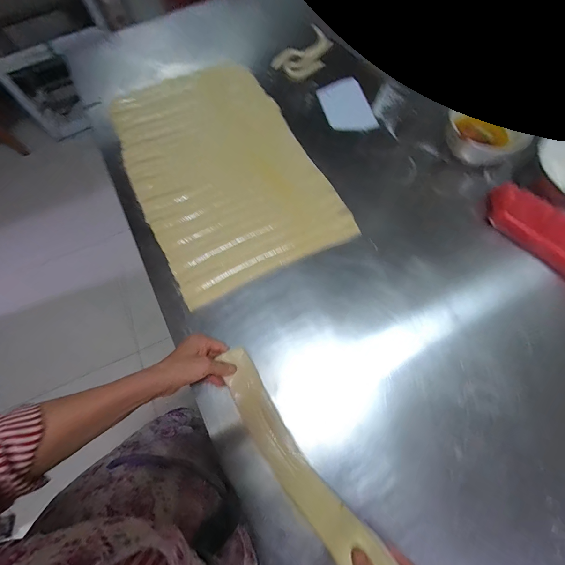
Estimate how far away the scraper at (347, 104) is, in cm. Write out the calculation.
Edge pixels: (340, 79), (365, 131)
Real size: about 13.5 cm
Size in the image = sqrt((365 - 340)^2 + (131 - 79)^2) = 58 px
Focal length: about 300 px
Distance from the camera = focal length * real size / size in the image = 300 * 13.5 / 58 = 69.8 cm
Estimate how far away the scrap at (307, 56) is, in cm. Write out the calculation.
Edge pixels: (276, 70), (322, 31)
Real size: about 15.4 cm
Size in the image = sqrt((322 - 276)^2 + (70 - 31)^2) = 60 px
Distance from the camera = focal length * real size / size in the image = 300 * 15.4 / 60 = 77.0 cm
